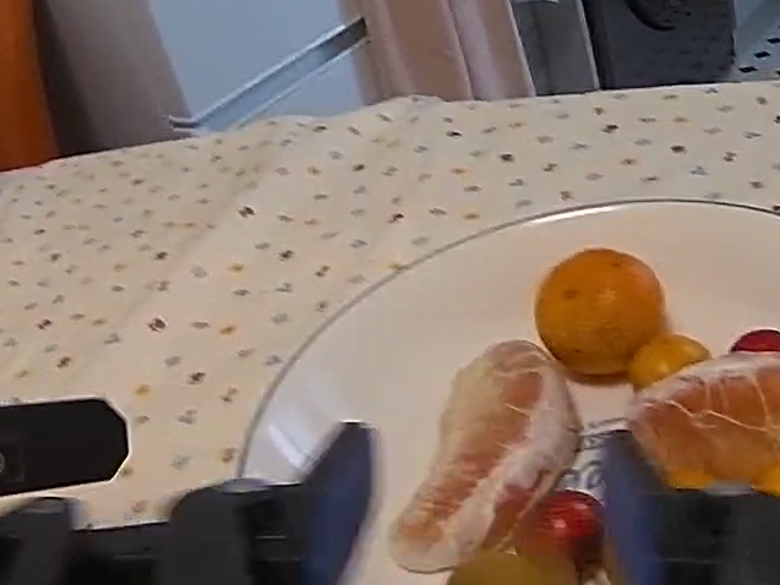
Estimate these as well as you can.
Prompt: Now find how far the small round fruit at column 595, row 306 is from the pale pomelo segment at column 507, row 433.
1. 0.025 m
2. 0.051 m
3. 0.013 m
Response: 2

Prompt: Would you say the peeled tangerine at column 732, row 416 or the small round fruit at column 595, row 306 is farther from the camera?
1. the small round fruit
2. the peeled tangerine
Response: 1

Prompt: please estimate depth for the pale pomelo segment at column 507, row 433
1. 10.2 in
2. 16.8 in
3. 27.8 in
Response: 1

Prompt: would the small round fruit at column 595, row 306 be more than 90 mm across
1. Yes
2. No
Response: 2

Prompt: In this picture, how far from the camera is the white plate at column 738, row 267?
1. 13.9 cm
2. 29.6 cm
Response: 2

